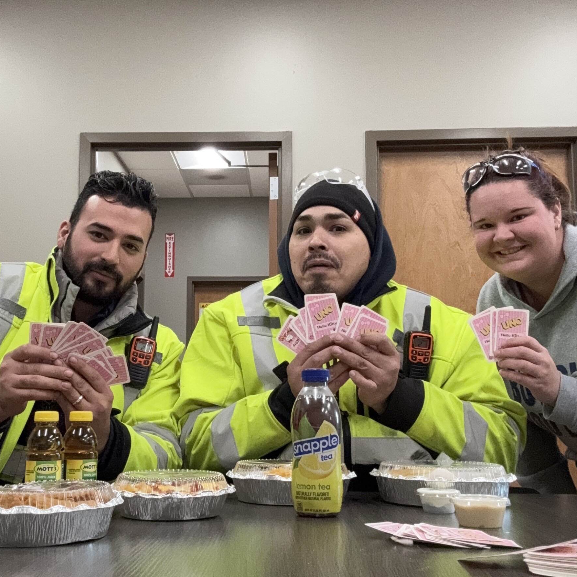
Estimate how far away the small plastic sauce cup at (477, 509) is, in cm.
100.5
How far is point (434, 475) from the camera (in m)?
1.223
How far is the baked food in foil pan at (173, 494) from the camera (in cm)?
106.2
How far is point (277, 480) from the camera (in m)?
1.232
